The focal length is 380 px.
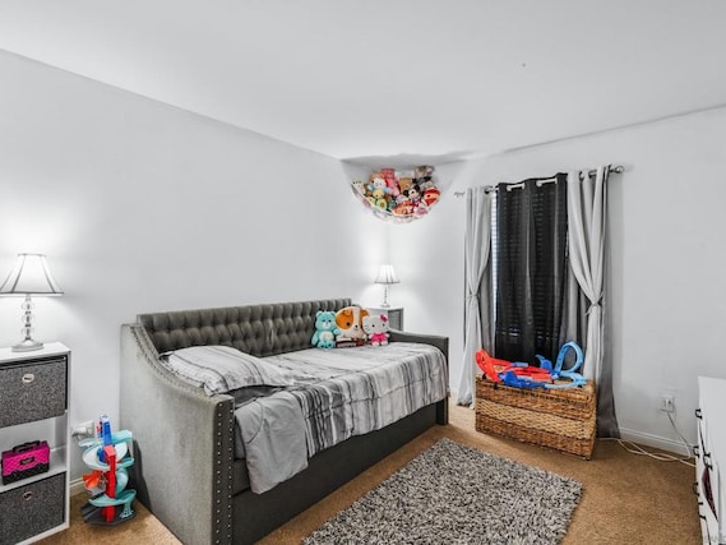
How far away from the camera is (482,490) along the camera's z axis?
7.36 feet

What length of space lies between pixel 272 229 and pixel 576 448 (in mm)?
2897

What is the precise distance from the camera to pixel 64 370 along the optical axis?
194 centimetres

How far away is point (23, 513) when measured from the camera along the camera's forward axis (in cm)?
183

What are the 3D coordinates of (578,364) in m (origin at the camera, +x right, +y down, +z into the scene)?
(1.74, 0.74, 3.08)

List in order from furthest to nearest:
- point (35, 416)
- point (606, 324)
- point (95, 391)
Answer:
point (606, 324) → point (95, 391) → point (35, 416)

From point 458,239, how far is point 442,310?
78 centimetres

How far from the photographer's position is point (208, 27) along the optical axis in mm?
1775

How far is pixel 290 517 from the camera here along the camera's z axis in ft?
6.64

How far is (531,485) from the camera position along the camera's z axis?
2301 millimetres

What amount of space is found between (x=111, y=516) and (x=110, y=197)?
1811 millimetres

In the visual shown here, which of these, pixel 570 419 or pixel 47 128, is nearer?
pixel 47 128

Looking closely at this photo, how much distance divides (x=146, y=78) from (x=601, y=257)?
3437 mm

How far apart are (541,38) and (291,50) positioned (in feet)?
4.06

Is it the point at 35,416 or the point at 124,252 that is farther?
the point at 124,252

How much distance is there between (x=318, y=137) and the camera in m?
3.28

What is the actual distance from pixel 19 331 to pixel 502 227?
141 inches

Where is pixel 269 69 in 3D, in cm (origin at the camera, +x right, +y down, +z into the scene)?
(-53, -114, 214)

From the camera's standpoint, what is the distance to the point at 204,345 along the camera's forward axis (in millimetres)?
2750

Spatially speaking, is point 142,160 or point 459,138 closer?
point 142,160

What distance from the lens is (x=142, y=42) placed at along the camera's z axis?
191cm

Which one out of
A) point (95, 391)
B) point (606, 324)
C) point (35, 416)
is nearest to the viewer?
point (35, 416)

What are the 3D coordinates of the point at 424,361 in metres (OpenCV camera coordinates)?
(0.49, 0.72, 3.06)
